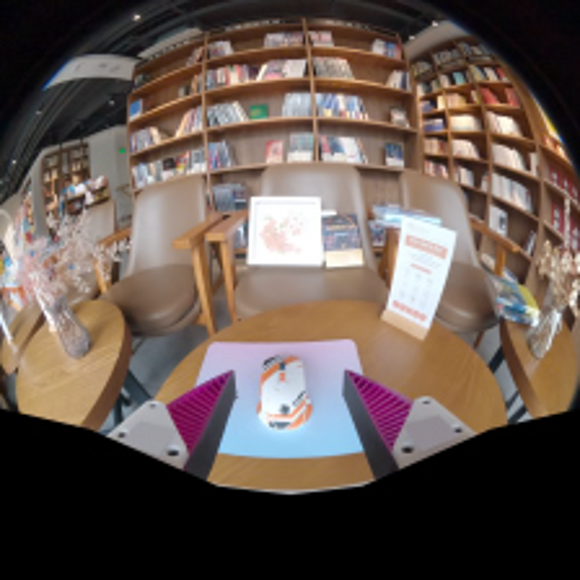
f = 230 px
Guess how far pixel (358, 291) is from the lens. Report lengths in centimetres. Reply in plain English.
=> The depth of pixel (358, 291) is 70.1 cm.
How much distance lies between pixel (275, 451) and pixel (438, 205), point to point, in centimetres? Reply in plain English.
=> The actual distance between pixel (275, 451) and pixel (438, 205) is close to 112.7 cm.
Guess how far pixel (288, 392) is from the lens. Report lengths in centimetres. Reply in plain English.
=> The depth of pixel (288, 392) is 26.8 cm.
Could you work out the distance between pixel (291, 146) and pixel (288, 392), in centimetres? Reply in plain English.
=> distance from pixel (291, 146) to pixel (288, 392) is roughly 171.3 cm
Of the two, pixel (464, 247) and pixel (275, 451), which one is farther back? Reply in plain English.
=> Given pixel (464, 247) and pixel (275, 451), the farther one from the lens is pixel (464, 247).
